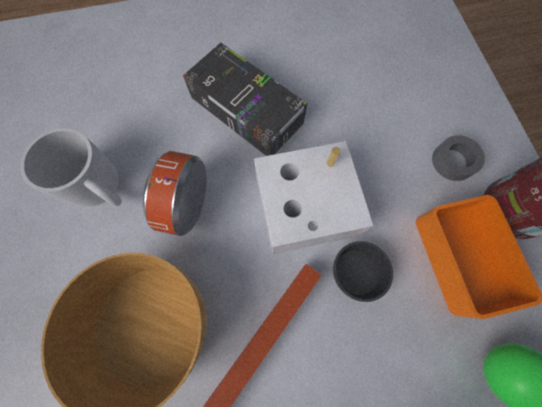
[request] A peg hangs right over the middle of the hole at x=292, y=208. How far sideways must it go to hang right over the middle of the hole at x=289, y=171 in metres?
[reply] Around 0.040 meters
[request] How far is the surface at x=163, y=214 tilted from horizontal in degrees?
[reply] Around 47 degrees
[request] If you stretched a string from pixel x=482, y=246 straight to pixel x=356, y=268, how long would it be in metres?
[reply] Around 0.145 meters
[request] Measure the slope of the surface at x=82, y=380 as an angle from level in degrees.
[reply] Around 82 degrees
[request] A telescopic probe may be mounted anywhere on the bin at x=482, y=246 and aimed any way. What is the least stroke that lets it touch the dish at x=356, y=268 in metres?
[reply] Around 0.053 meters
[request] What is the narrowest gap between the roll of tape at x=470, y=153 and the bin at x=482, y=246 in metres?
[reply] Around 0.032 meters
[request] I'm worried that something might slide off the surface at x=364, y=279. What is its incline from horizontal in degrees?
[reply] Around 0 degrees
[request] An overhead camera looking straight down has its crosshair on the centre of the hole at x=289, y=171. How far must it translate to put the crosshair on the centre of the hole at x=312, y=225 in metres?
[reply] Around 0.061 meters
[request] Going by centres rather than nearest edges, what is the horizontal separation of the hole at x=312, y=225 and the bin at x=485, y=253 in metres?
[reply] Around 0.175 meters
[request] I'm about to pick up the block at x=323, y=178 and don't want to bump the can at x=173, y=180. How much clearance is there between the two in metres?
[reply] Around 0.055 meters
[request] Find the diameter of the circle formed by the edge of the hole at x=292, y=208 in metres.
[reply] Around 0.019 meters
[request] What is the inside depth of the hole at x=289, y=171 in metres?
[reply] Around 0.037 meters
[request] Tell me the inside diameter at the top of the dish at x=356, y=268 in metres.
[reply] Around 0.056 meters
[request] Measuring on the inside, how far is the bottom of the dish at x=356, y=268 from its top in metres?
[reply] Around 0.021 meters
